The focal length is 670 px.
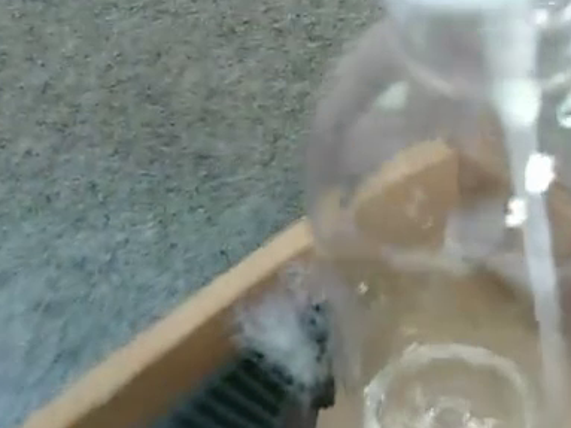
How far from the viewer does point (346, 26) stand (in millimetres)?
227

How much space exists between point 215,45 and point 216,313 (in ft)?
0.432

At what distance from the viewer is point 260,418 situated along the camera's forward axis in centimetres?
10.1

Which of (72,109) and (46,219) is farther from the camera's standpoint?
(72,109)

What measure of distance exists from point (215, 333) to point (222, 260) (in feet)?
0.170

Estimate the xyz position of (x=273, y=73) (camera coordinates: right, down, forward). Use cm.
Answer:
(-0.4, -4.5, 21.8)

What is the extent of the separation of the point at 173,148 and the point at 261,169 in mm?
29

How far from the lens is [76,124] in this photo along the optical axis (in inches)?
8.60

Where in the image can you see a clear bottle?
(486, 249)

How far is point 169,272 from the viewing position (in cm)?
17.8

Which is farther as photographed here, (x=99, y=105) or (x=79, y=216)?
(x=99, y=105)

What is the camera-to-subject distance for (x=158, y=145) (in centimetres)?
20.7

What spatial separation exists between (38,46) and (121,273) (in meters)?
0.107

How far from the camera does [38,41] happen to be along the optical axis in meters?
0.248

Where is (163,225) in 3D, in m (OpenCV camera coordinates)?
(-0.033, 0.003, 0.188)

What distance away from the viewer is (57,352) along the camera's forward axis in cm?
17.0

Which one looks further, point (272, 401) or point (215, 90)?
point (215, 90)

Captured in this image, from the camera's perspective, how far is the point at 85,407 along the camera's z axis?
11.6 centimetres
